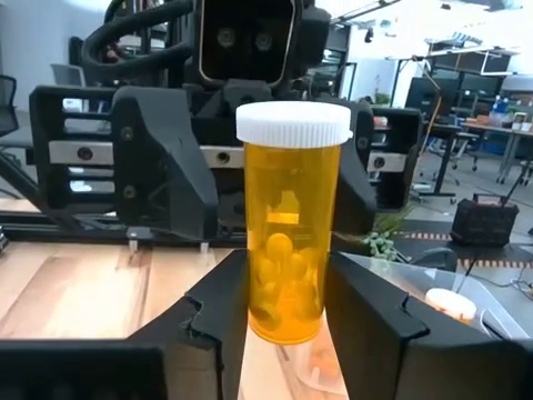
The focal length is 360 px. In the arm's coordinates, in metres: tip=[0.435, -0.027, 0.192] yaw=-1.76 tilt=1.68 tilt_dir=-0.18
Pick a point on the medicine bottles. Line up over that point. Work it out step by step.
Medicine bottles: at (285, 222)
Where the gripper would land: below the image
Gap right in the image ≈ -0.005 m
Gap up in the image ≈ -0.012 m, ignoring height (the point only appears above the landing spot because of the viewpoint)
Image right, in the arm's axes = (cos(yaw), sin(yaw)) = (cos(-1.76), sin(-1.76)) = (-0.188, -0.982)
Image up, in the arm's axes = (-sin(yaw), cos(yaw)) = (0.982, -0.188)
Move = gap right · image right + gap up · image up = -0.005 · (-0.188, -0.982) + (-0.012) · (0.982, -0.188) = (-0.011, 0.007) m
Goal = tip + move = (0.435, -0.027) + (-0.011, 0.007) = (0.424, -0.020) m
Distance to move = √((-0.011)² + 0.007²) = 0.013 m
Lined up before the move (within 0.02 m)? 0.013 < 0.02, so yes
